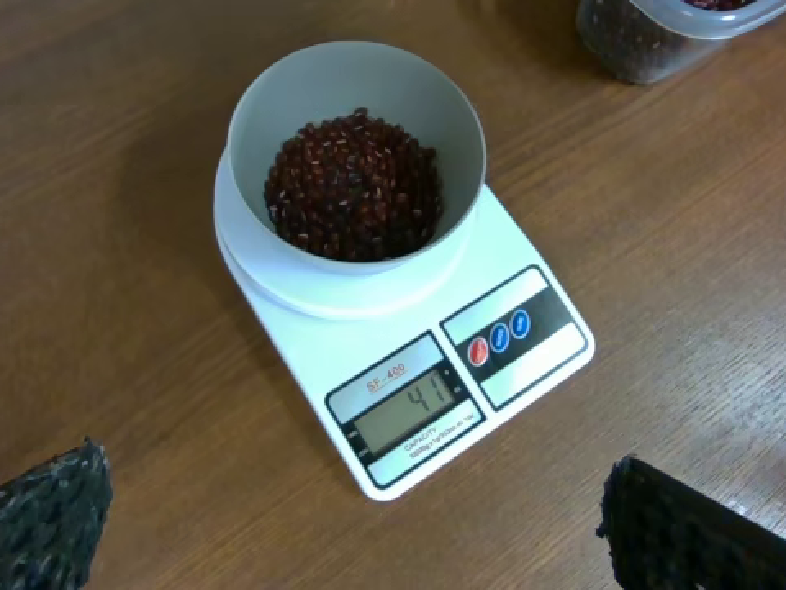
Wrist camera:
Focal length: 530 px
- To get the bowl near [338, 76] straight ahead of the gripper, up or down in its camera view?
- Up
- My fingers vs the bowl near [338, 76]: how far apart, left to right?
- 1.4 cm to the left
- I need the approach-axis distance from the fingertips to the white scale near [424, 346].
- About 17.3 cm
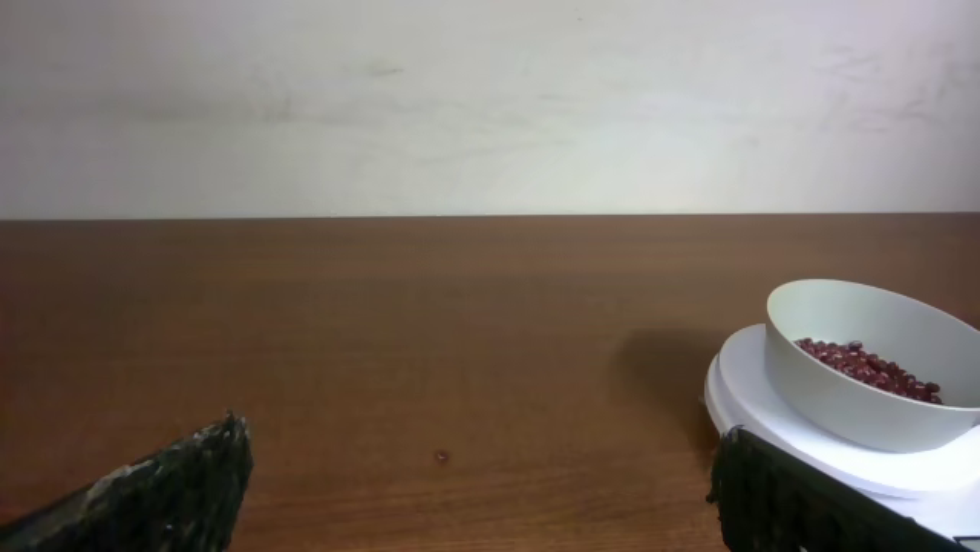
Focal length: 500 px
- To get the scale near [924, 483] straight ahead of the gripper, up or down in its camera view?
- Down
- My fingers vs the bowl near [821, 308]: how far apart, left to right?
- 22.7 cm to the right
- I need the approach-axis distance from the fingertips to the scale near [924, 483].
- About 11.1 cm
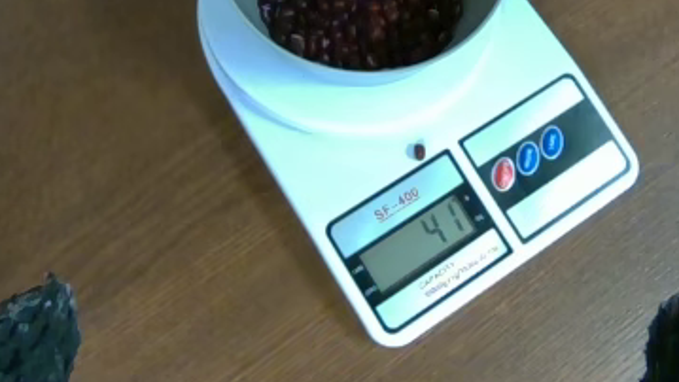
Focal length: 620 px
- My fingers vs the white scale near [424, 225]: how far apart, left to right?
- 2.4 cm to the right
- I need the approach-axis distance from the fingertips to the white scale near [424, 225].
- About 15.6 cm
